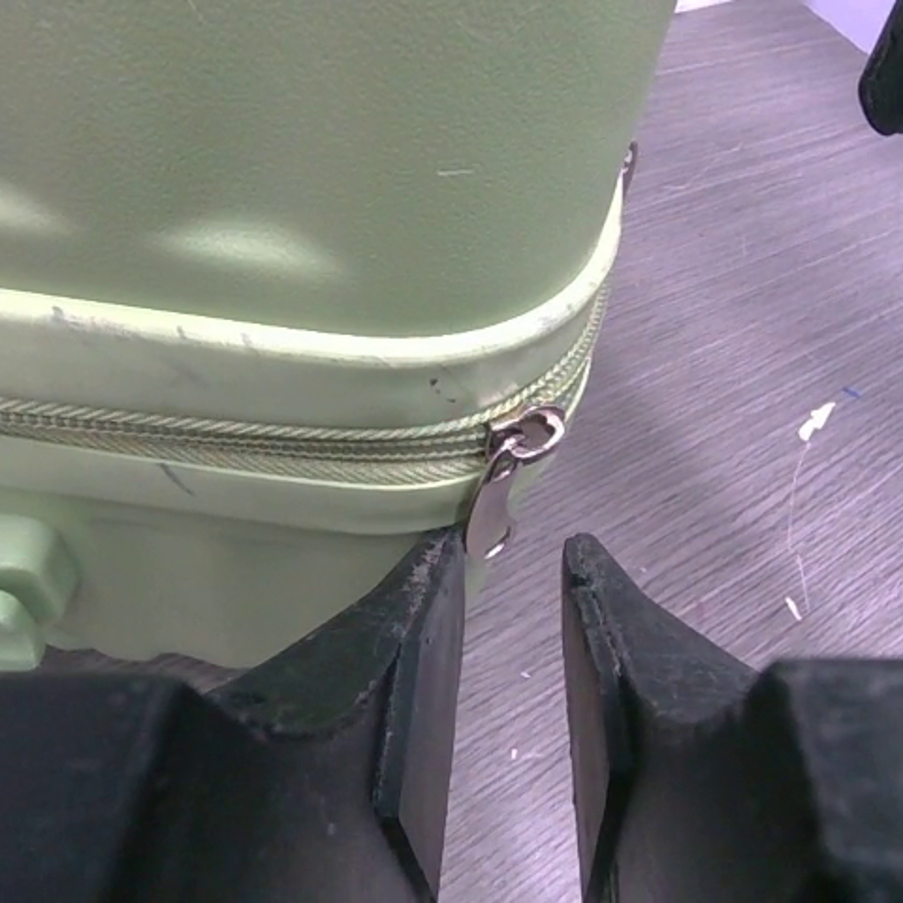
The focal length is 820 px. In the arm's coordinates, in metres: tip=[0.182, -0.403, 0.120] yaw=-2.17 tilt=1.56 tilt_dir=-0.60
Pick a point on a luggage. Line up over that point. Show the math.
Luggage: at (174, 249)
Spot straight below the gripper: (427, 746)
Gap right in the picture ≈ -0.059 m
Gap up in the picture ≈ 0.013 m
Picture right, in the arm's axes = (cos(yaw), sin(yaw)) = (cos(-2.17), sin(-2.17)) = (-0.564, -0.826)
Picture up, in the arm's axes = (-sin(yaw), cos(yaw)) = (0.826, -0.564)
Move = gap right · picture right + gap up · picture up = -0.059 · (-0.564, -0.826) + 0.013 · (0.826, -0.564) = (0.044, 0.041) m
Goal = tip + move = (0.182, -0.403) + (0.044, 0.041) = (0.226, -0.362) m
Distance to move = √(0.044² + 0.041²) = 0.060 m
Lined up already (within 0.02 m)? 0.060 ≥ 0.02, so no
